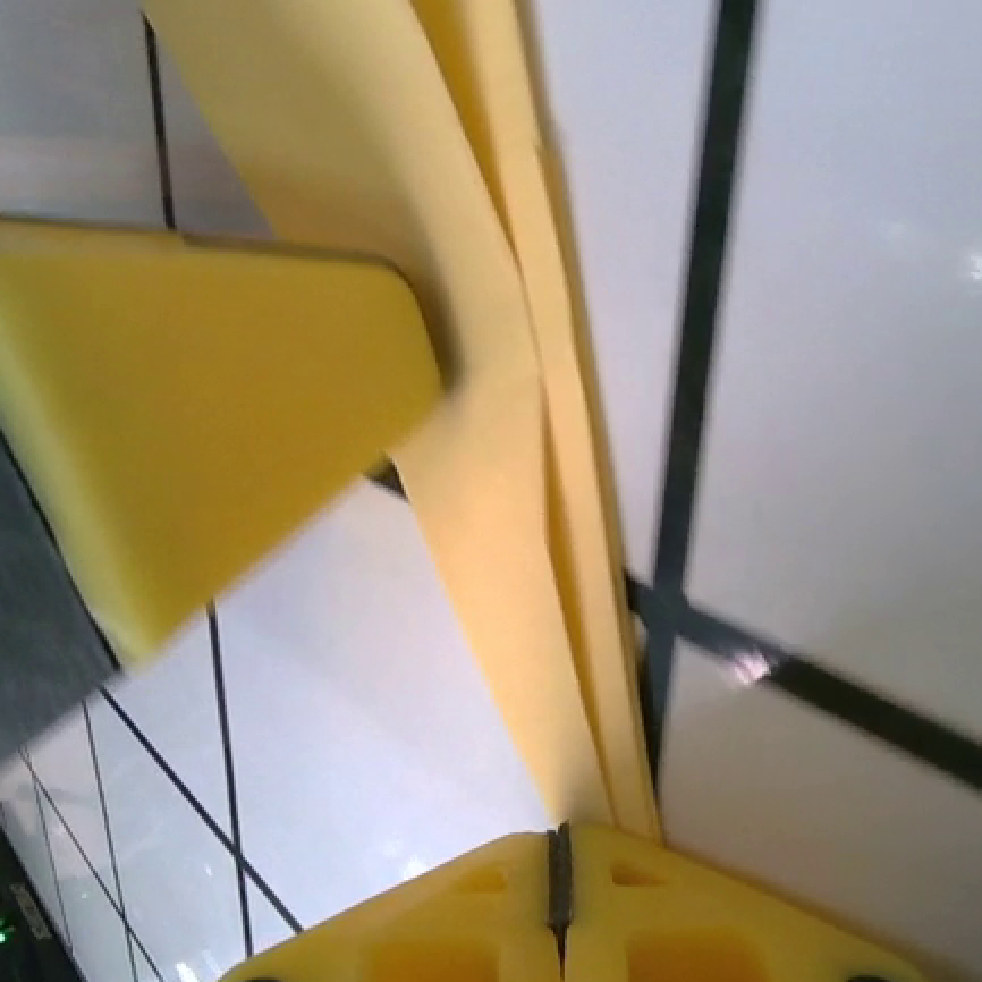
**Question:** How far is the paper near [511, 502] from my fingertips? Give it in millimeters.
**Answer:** 40 millimeters.

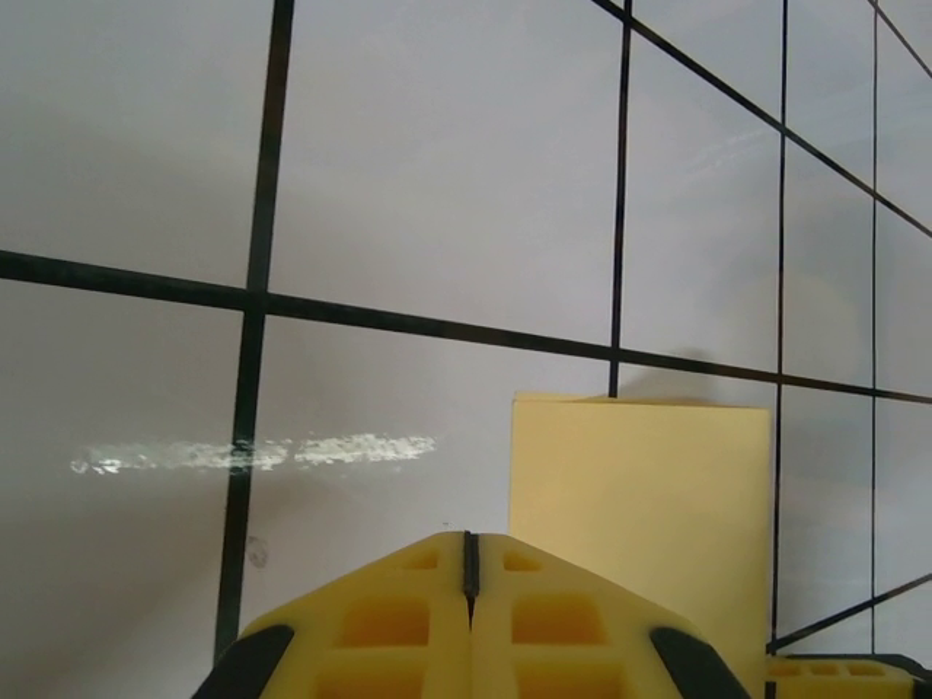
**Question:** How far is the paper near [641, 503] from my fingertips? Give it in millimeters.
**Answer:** 81 millimeters.

